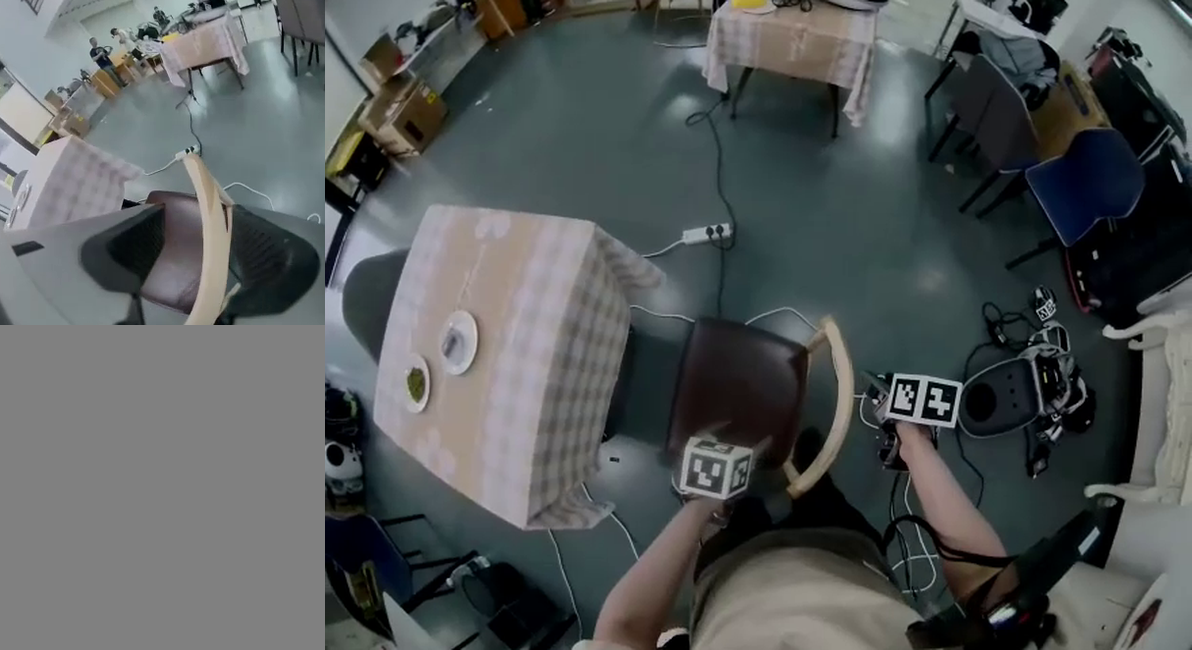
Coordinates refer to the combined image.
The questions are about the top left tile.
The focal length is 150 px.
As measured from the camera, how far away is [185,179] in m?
1.072

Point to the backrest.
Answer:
(208, 223)

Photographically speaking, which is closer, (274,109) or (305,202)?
(305,202)

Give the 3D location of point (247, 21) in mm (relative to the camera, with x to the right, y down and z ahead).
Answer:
(1848, -3355, 2141)

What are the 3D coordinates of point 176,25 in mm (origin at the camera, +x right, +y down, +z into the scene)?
(55, -1202, 988)

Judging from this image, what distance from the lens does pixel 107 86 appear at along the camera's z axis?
355.0 cm

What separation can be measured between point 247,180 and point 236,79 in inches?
43.02

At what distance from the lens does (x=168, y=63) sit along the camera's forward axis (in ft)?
3.799

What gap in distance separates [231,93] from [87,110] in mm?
3456

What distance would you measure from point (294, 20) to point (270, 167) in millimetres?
972

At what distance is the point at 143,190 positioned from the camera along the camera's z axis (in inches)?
50.25

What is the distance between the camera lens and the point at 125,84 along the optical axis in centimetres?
383.8

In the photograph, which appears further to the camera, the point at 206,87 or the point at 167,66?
the point at 206,87

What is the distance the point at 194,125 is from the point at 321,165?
1.022 metres

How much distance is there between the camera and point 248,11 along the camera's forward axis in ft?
8.220

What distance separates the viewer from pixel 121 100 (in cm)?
296.5

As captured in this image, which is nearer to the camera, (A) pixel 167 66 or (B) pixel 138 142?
(A) pixel 167 66

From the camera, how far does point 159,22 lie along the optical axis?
11.820 feet
